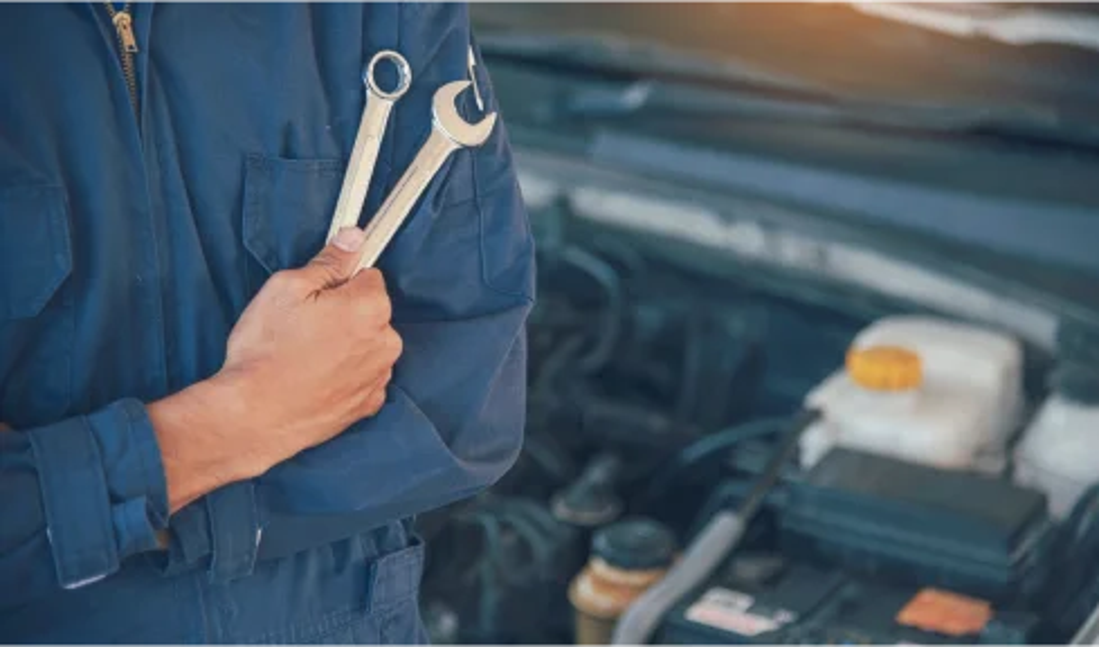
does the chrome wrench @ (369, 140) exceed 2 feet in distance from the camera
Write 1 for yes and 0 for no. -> 1
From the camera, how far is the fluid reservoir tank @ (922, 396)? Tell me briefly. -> 5.6 feet or so.
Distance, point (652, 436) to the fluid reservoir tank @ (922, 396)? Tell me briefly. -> The distance is about 0.9 feet.
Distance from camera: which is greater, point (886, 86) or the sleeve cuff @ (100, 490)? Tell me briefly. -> It's point (886, 86).
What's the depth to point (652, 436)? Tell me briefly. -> That's 6.2 feet.
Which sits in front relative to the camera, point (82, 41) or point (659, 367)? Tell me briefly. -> That's point (82, 41).
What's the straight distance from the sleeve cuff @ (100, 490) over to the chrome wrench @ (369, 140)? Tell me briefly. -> Somewhere around 0.8 feet.
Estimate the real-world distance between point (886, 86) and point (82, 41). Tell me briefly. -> The distance is about 2.3 feet.
